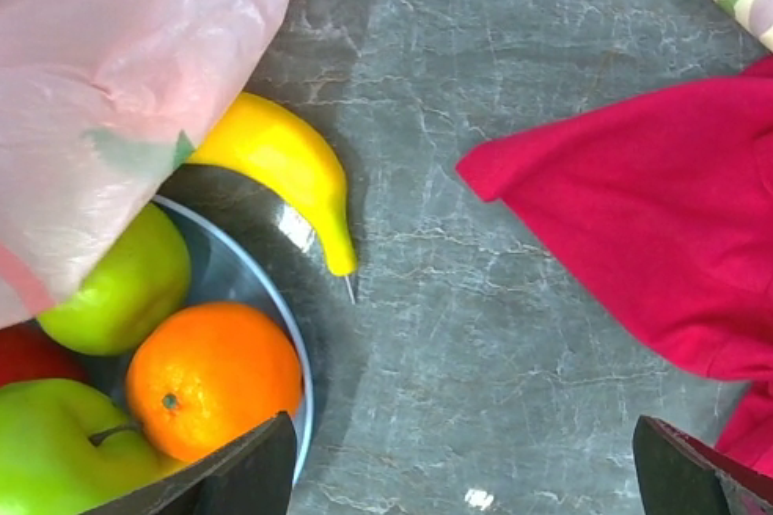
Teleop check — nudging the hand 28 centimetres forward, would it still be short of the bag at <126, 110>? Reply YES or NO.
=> NO.
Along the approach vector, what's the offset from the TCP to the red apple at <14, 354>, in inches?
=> 4.0 inches.
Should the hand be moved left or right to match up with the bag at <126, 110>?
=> Left.
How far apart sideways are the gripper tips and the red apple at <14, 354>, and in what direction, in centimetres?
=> Left by 21.0 centimetres.
